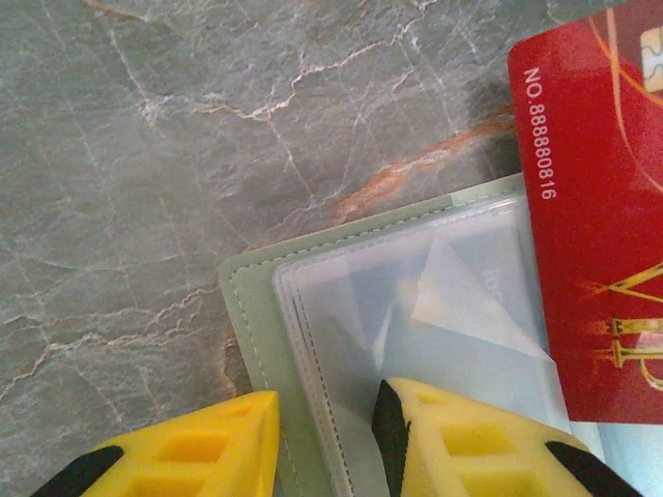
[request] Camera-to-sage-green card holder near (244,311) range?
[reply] It's roughly 98 millimeters from the lens.
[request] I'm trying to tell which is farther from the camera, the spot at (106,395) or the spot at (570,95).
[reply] The spot at (106,395).
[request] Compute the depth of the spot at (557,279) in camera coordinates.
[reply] Close to 90 millimeters.
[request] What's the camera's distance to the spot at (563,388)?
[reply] Roughly 95 millimeters.
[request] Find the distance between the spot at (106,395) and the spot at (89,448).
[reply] That's roughly 15 millimeters.
